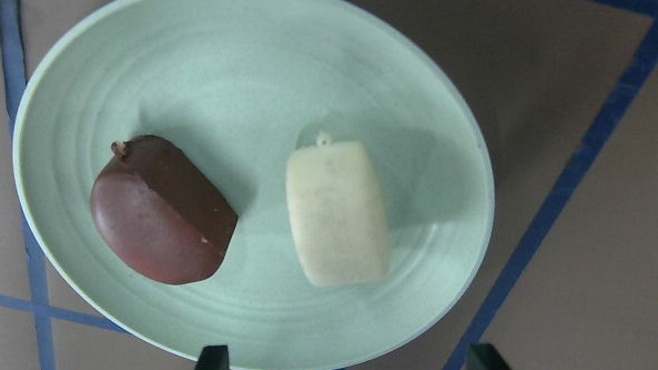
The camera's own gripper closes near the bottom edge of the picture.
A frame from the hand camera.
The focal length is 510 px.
Prompt: To reach the cream-white oblong bun, how far do I go left or right, up or down, forward or back (inches)?
Response: Left: 0.0 inches / up: 1.8 inches / forward: 1.5 inches

Prompt: What is the lateral distance, with direction, from the gripper tips to the plate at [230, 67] (inches)?
Response: Left: 1.7 inches

Prompt: How far off is the plate from whoever took this picture (inches)?
Response: 8.0 inches

Prompt: State the up/down offset of the plate from the gripper's pointing line in the end effector's frame. Use inches.
Response: Up: 3.9 inches

